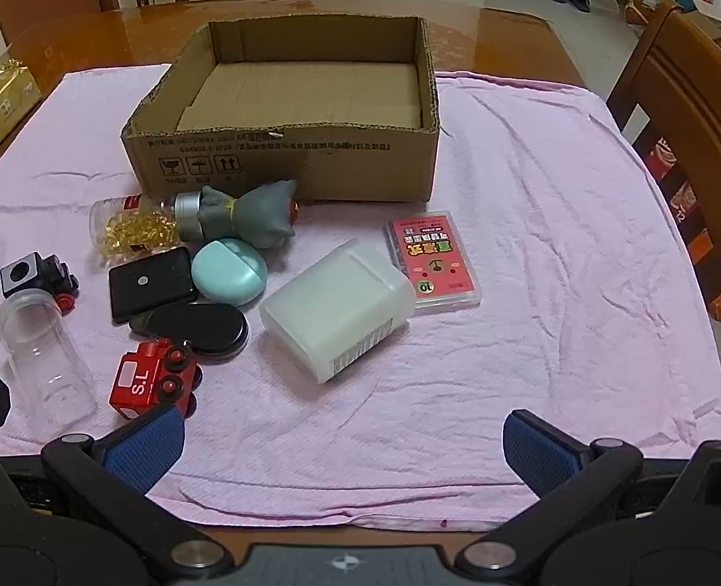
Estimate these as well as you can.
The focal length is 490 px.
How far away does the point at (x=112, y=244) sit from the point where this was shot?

0.358 metres

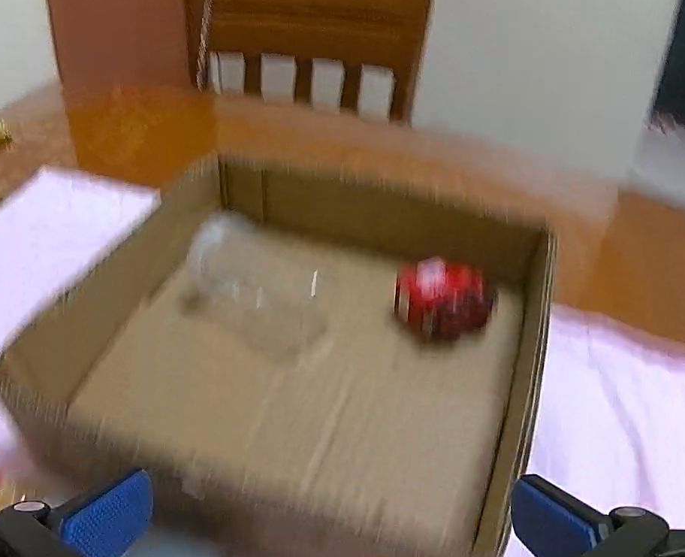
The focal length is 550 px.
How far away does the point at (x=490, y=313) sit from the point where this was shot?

0.349 metres

